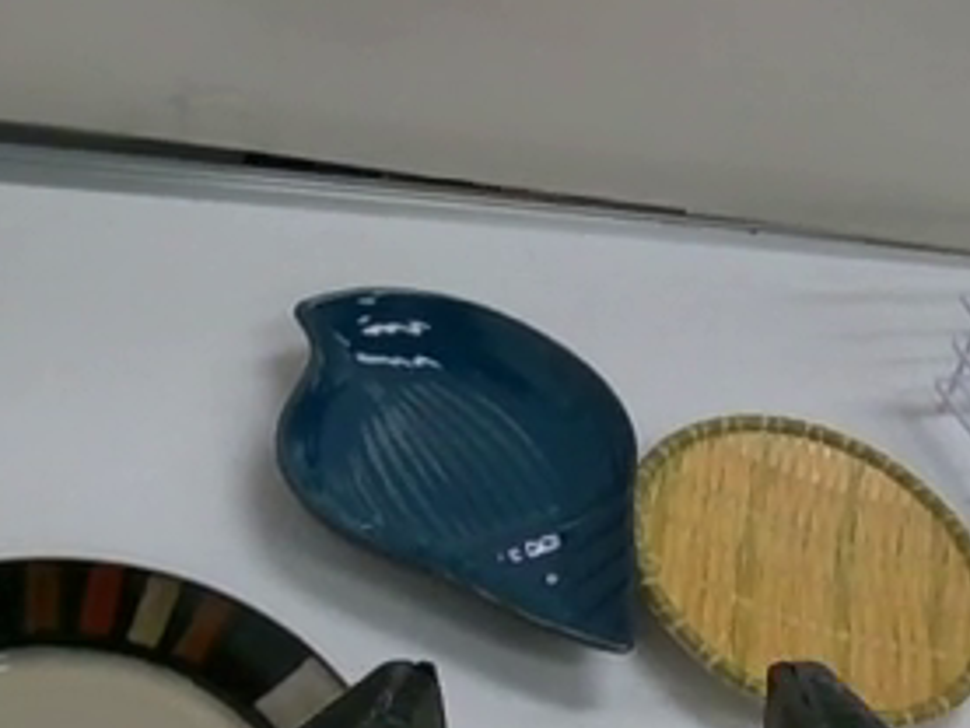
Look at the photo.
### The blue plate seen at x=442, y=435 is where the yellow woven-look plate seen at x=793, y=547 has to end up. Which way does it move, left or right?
left

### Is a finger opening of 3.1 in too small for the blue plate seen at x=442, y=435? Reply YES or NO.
YES.

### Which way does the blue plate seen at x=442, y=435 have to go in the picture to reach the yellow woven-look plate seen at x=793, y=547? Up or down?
down

